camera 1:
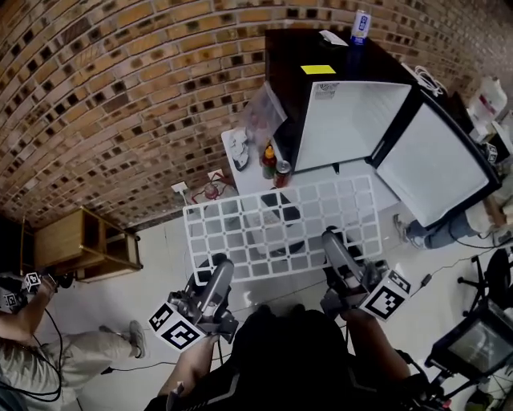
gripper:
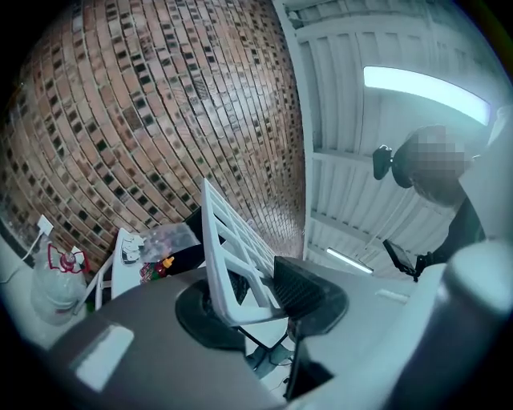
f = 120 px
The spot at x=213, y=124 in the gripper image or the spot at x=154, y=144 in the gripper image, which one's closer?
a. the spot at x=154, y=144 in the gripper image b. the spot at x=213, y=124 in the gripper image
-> a
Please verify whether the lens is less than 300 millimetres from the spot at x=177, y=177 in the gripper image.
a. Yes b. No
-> b
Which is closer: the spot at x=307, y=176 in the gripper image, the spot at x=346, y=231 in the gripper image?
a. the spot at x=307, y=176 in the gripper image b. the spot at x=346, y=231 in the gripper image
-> a
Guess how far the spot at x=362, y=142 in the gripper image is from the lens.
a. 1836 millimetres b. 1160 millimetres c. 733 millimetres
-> b
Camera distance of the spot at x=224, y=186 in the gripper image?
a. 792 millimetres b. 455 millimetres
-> a
